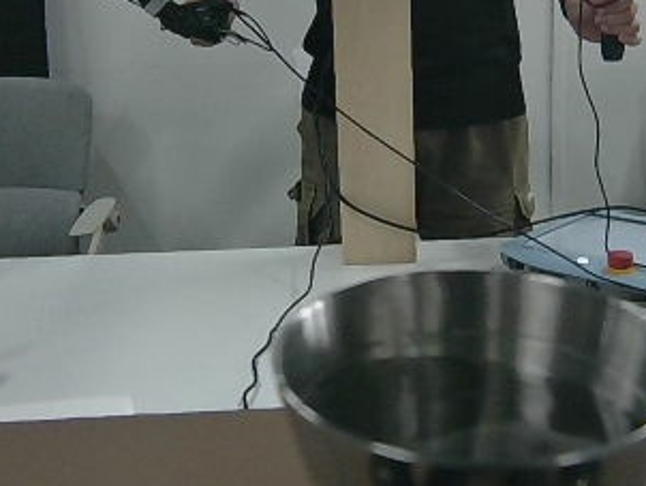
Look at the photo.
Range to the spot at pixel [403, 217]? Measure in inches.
49.0 in
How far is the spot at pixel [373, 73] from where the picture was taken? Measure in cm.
119.7 cm
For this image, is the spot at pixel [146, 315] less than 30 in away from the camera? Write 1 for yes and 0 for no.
0
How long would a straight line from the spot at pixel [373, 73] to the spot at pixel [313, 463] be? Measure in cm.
98.1 cm
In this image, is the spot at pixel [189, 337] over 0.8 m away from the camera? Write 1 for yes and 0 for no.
1
